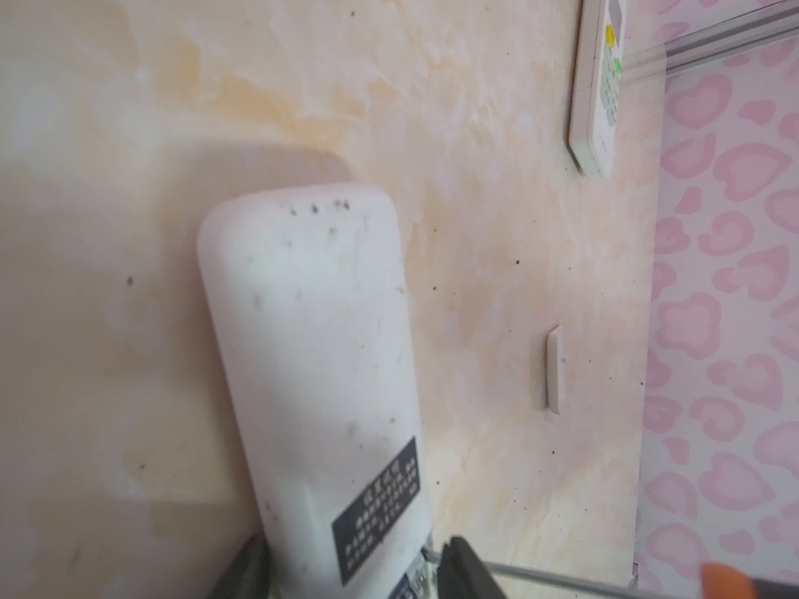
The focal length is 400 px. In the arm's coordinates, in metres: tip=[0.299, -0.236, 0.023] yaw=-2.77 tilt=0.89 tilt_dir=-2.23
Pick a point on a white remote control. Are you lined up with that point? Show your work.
White remote control: at (322, 361)
Going straight down, the gripper lands at: (349, 563)
Error right in the picture ≈ -0.010 m
Error up in the picture ≈ 0.047 m
Picture right, in the arm's axes = (cos(yaw), sin(yaw)) = (cos(-2.77), sin(-2.77)) = (-0.932, -0.363)
Picture up, in the arm's axes = (-sin(yaw), cos(yaw)) = (0.363, -0.932)
Move = error right * picture right + error up * picture up = -0.010 * (-0.932, -0.363) + 0.047 * (0.363, -0.932) = (0.026, -0.040) m
Goal = tip + move = (0.299, -0.236) + (0.026, -0.040) = (0.325, -0.276) m
Distance to move = sqrt(0.026^2 + (-0.040)^2) = 0.048 m
Lined up (within 0.02 m)? 0.048 >= 0.02, so no
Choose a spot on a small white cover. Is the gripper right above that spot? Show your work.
Small white cover: at (555, 370)
Going straight down, the gripper lands at: (349, 563)
Error right in the picture ≈ 0.200 m
Error up in the picture ≈ 0.021 m
Picture right, in the arm's axes = (cos(yaw), sin(yaw)) = (cos(-2.77), sin(-2.77)) = (-0.932, -0.363)
Picture up, in the arm's axes = (-sin(yaw), cos(yaw)) = (0.363, -0.932)
Move = error right * picture right + error up * picture up = 0.200 * (-0.932, -0.363) + 0.021 * (0.363, -0.932) = (-0.179, -0.092) m
Goal = tip + move = (0.299, -0.236) + (-0.179, -0.092) = (0.120, -0.328) m
Distance to move = sqrt((-0.179)^2 + (-0.092)^2) = 0.201 m
Lined up (within 0.02 m)? 0.201 >= 0.02, so no
